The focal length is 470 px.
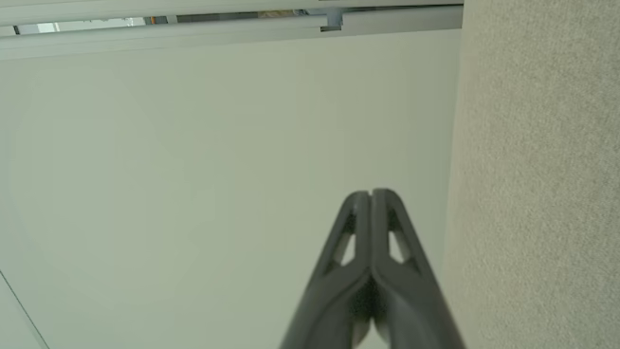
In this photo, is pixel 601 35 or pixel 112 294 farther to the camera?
pixel 112 294

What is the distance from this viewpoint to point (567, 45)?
0.246 m

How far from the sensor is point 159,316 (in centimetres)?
102.6

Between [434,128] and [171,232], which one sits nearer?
[434,128]

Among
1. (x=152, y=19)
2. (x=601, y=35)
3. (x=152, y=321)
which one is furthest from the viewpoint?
(x=152, y=321)

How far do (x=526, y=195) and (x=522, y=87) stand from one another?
74 mm

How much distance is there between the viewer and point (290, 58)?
76.1cm

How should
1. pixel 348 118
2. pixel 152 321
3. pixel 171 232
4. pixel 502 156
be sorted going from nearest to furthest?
1. pixel 502 156
2. pixel 348 118
3. pixel 171 232
4. pixel 152 321

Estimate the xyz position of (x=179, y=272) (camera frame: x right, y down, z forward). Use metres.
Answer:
(-0.259, 0.197, 0.970)

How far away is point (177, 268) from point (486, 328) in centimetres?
69.9

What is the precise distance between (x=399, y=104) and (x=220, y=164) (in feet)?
1.101

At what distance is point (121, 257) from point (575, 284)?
87.4 centimetres

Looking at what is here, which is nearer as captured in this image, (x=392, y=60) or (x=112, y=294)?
(x=392, y=60)

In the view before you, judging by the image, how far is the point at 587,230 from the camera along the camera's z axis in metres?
0.235

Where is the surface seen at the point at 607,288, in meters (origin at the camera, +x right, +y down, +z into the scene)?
(0.149, 0.058, 0.221)

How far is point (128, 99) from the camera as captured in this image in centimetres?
79.7

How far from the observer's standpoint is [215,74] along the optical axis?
777 mm

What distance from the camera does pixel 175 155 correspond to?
33.32 inches

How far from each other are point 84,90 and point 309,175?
15.64 inches

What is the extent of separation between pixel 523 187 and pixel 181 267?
2.584ft

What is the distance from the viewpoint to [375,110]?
2.638 ft

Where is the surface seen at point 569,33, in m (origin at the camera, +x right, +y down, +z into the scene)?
(0.143, -0.078, 0.243)

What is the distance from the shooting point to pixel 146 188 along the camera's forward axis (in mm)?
877
